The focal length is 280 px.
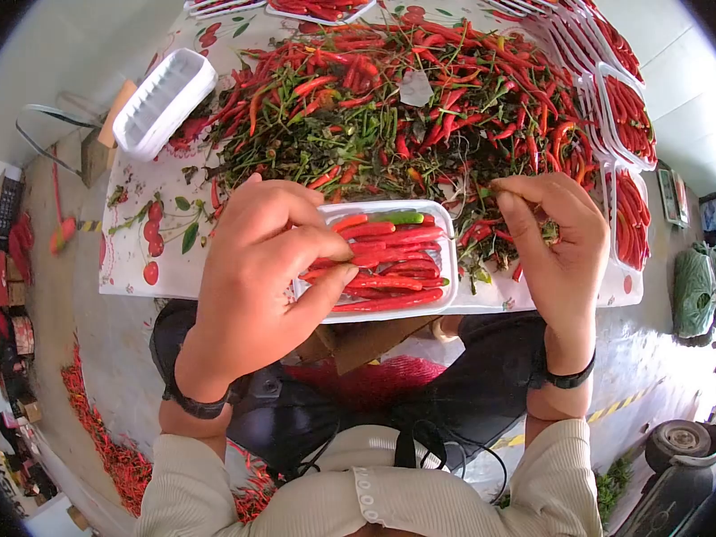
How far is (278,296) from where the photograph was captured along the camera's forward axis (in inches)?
5.35

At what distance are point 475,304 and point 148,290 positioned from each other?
1.102 feet

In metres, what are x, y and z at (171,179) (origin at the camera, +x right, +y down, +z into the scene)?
(-0.202, -0.097, 0.236)

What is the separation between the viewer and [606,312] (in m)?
0.729

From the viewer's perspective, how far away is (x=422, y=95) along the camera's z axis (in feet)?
0.647

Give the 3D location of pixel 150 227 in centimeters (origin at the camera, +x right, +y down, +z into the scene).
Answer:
(-22.8, -4.6, 23.6)

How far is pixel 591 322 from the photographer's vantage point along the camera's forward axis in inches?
6.10

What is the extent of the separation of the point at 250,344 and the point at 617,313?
1296mm

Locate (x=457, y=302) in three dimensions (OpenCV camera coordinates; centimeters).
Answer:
(9.1, 3.1, 23.7)

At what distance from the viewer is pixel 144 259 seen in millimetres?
233

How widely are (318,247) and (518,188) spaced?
13.1cm

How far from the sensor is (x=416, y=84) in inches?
7.86

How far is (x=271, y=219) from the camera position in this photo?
5.41 inches

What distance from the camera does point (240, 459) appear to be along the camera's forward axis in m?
0.699

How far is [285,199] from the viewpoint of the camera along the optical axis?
0.473 ft
